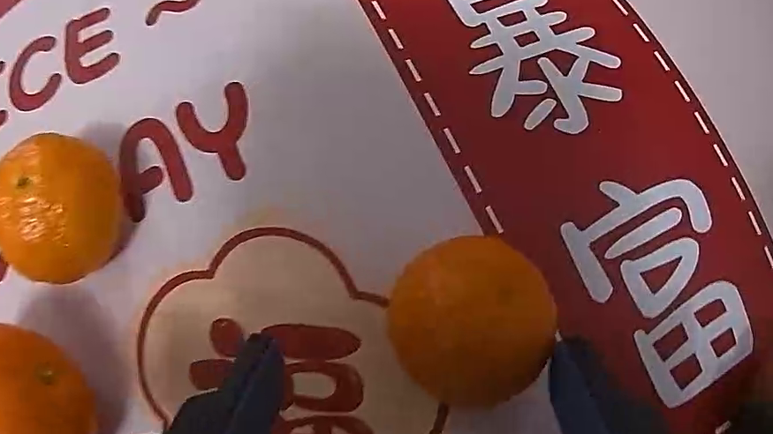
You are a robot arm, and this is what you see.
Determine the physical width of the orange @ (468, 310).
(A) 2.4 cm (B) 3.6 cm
B

